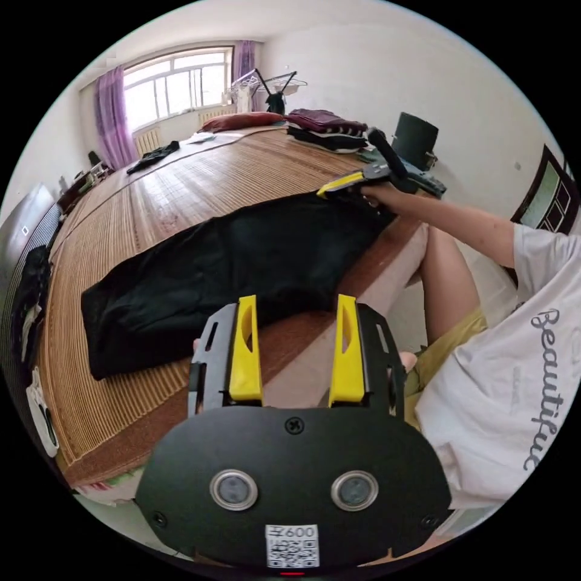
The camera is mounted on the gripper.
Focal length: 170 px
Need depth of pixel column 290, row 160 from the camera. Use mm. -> 793 mm
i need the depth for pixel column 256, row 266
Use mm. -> 391 mm
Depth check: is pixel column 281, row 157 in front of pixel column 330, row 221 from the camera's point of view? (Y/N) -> N
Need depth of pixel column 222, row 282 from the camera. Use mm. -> 362 mm
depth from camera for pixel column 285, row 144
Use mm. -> 927 mm
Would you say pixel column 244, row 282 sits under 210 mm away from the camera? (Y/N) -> N
